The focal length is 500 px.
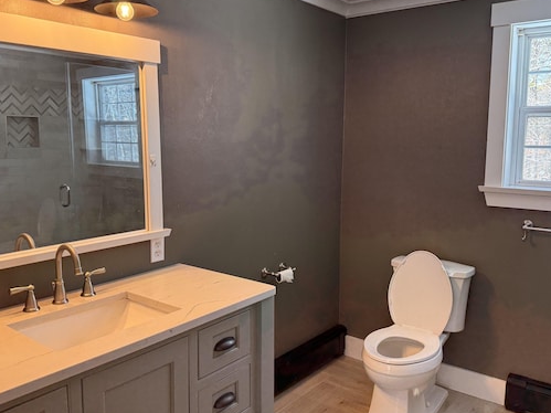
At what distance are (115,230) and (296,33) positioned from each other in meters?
1.52

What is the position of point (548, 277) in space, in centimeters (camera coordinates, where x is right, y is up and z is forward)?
(144, -38, 267)

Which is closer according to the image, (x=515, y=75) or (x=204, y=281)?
(x=204, y=281)

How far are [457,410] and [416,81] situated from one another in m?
1.88

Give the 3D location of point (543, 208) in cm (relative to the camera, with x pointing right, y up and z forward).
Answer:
(139, -1, 262)

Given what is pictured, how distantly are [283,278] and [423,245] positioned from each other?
0.94 m

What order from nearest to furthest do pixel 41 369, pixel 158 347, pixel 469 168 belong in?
pixel 41 369 → pixel 158 347 → pixel 469 168

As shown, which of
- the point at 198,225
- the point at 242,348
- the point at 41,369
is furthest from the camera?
the point at 198,225

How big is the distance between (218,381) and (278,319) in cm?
113

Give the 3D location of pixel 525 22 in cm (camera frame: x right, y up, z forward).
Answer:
(128, 95, 257)

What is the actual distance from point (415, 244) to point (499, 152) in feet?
2.40

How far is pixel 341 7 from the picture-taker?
3.10 m

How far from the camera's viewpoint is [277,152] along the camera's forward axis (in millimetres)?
2805

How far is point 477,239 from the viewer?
9.40 feet

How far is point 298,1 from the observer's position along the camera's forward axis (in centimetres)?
281

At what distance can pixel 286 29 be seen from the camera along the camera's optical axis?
2759mm

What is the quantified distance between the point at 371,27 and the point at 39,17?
79.8 inches

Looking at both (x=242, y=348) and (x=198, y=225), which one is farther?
(x=198, y=225)

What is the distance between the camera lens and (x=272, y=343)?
203cm

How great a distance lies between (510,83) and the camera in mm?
2668

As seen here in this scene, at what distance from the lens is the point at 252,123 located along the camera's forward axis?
263 centimetres

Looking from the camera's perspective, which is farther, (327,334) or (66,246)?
(327,334)

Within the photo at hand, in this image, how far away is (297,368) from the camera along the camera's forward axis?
9.97 feet
